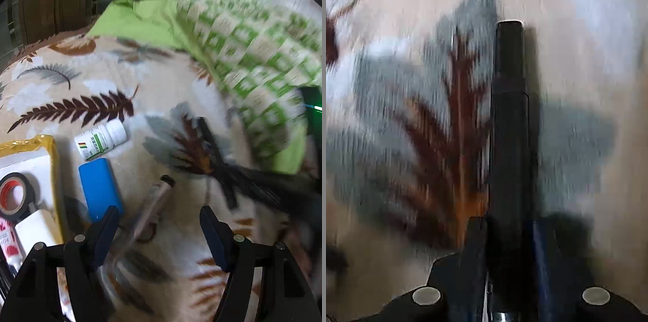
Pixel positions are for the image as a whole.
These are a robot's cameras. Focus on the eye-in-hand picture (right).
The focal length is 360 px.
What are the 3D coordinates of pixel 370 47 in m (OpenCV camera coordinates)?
(-0.064, -0.061, 0.179)

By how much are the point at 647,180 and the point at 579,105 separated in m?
0.040

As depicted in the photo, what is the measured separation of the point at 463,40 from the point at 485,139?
5.2 centimetres

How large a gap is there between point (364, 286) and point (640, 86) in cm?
14.1

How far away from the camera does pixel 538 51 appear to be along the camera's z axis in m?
0.147

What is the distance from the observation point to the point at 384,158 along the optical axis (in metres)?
0.157

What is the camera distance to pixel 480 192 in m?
0.139

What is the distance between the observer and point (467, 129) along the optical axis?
0.486 feet

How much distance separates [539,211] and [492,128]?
3.6 centimetres

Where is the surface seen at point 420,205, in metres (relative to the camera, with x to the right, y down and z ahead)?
(-0.028, 0.019, 0.146)

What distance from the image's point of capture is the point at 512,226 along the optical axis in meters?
0.124

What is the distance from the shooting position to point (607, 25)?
0.139 meters

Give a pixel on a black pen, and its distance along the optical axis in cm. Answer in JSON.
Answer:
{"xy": [509, 115], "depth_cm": 13.5}

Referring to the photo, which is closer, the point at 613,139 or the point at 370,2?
the point at 613,139

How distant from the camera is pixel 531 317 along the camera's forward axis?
11.7 cm

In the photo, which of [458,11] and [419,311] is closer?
[419,311]

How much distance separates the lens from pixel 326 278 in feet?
0.455
